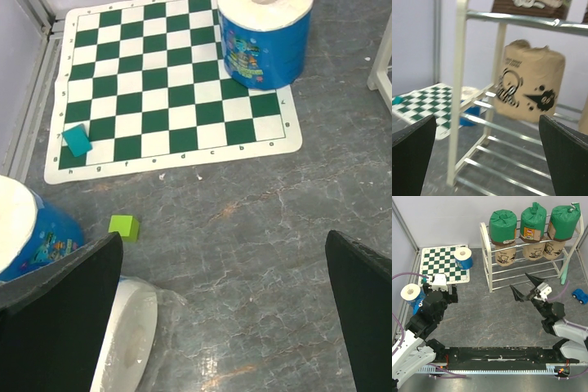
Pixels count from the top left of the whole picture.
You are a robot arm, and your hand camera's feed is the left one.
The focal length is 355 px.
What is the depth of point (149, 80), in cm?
50.7
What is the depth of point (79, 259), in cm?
10.8
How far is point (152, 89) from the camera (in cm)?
49.9
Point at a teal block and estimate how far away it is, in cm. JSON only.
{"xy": [76, 140], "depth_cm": 45.7}
